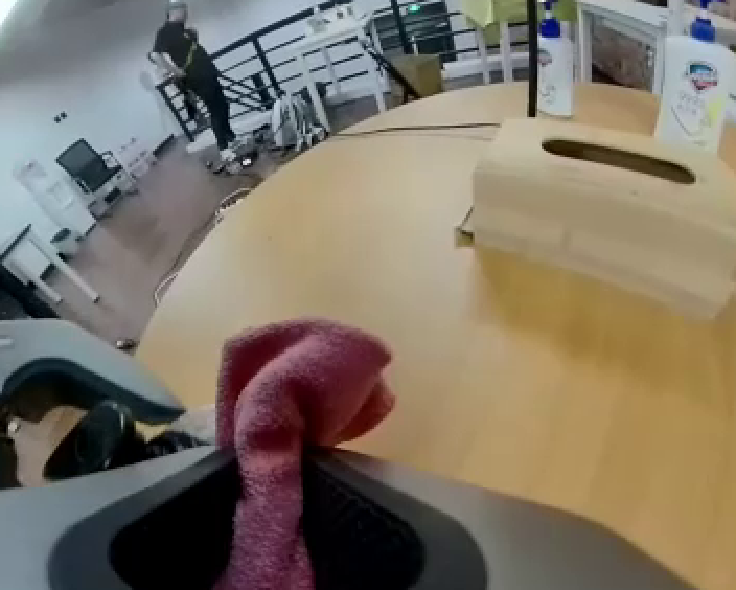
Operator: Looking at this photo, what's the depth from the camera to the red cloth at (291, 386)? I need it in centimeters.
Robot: ~7.7 centimetres
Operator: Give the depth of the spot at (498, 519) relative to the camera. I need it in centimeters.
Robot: ~5.1 centimetres
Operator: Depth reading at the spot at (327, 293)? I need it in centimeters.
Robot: ~30.9 centimetres
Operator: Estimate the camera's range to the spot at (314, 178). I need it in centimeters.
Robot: ~46.4 centimetres
